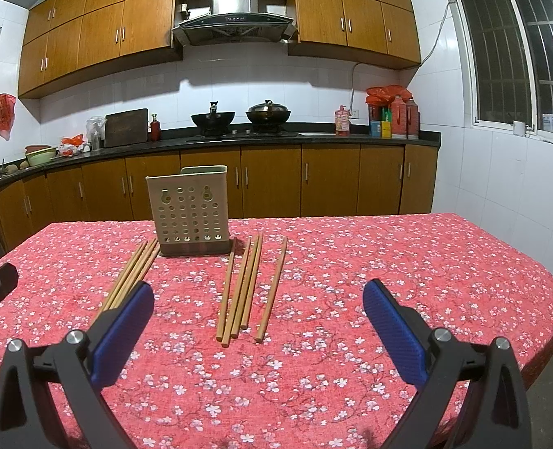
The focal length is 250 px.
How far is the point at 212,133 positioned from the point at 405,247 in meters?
1.52

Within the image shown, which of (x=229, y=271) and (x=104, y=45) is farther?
(x=104, y=45)

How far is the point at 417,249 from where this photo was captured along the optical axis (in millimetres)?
433

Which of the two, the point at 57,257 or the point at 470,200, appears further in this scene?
the point at 470,200

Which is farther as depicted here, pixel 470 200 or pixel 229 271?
pixel 470 200

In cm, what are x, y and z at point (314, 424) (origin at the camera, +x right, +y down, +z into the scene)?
(3.5, 16.4, 15.6)

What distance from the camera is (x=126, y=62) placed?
138.6 cm

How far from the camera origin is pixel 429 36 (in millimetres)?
1341

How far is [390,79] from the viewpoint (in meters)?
1.94

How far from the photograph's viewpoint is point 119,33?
115.9 centimetres

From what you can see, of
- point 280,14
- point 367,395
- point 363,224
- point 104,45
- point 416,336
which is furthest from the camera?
point 280,14

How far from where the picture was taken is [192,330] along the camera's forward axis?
0.834 ft

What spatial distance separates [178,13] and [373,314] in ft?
7.21

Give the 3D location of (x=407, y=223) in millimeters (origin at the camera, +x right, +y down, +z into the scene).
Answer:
(324, 1, 560)

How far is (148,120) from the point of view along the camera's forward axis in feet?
5.83

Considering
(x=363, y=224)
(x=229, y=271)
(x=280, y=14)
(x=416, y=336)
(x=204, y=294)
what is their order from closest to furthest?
(x=416, y=336) → (x=204, y=294) → (x=229, y=271) → (x=363, y=224) → (x=280, y=14)

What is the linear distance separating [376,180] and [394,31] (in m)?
1.31

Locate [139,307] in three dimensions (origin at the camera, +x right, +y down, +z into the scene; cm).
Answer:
(-5.7, 3.6, 9.1)

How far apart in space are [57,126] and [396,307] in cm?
278.5

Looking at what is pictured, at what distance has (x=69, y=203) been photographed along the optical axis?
137.1 cm

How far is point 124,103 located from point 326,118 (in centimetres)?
176.2

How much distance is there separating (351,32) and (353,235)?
178.4 cm

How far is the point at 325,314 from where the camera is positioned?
0.941 ft
